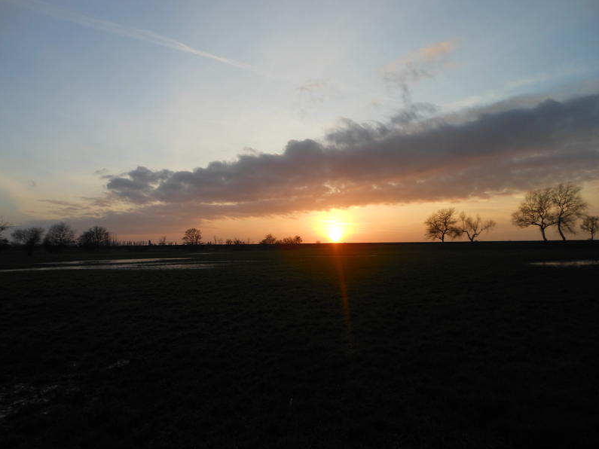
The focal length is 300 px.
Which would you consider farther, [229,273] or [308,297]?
[229,273]

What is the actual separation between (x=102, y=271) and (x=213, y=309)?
27259 millimetres

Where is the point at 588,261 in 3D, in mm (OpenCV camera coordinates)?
(37386, 4744, 38333)

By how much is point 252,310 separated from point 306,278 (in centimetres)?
1387

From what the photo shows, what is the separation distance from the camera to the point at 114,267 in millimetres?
45387

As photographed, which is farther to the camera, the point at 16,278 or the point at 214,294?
the point at 16,278

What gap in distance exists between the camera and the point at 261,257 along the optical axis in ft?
243

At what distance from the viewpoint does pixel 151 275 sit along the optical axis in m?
33.7

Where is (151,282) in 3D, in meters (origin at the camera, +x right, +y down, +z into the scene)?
(-14.19, 5.46, 28.34)

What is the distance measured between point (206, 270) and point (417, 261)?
3420 centimetres

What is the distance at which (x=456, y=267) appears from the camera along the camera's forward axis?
36.3 metres

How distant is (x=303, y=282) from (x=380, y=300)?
9.79 meters

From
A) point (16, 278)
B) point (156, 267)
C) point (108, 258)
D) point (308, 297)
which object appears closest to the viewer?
point (308, 297)

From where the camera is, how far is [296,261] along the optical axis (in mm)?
56826

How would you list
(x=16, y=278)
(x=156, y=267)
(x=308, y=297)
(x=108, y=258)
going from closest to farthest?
(x=308, y=297)
(x=16, y=278)
(x=156, y=267)
(x=108, y=258)

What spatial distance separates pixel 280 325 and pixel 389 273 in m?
22.2

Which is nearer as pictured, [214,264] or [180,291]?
[180,291]

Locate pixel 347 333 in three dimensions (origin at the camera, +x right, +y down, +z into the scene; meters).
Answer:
(2.30, 5.16, 14.13)

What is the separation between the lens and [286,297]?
2204 centimetres

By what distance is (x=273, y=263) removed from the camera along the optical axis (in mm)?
52664

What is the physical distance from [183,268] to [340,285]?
25159 mm

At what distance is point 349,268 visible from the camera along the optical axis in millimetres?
41645

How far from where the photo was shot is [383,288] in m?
24.9
